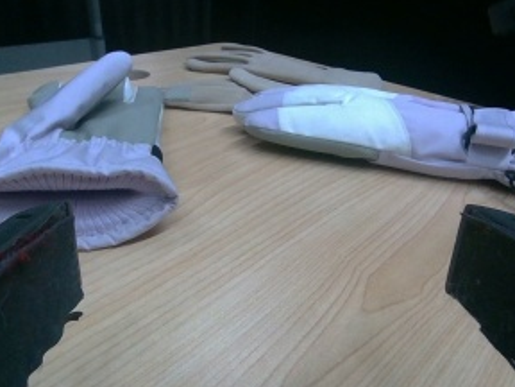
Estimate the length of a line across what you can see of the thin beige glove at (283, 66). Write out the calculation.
Actual span ≈ 22.5 cm
Edge pixels: (200, 55), (379, 80)
Span in the image = √((379 − 200)² + (80 − 55)²) = 181 px
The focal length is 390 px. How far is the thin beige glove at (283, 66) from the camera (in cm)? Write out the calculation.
Depth = focal length × actual span / span in the image = 390 × 22.5 / 181 = 48.5 cm
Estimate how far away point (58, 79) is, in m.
0.448
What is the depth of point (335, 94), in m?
0.297
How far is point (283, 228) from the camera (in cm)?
22.2
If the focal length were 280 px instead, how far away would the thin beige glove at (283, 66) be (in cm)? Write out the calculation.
Depth = focal length × actual span / span in the image = 280 × 22.5 / 181 = 34.8 cm
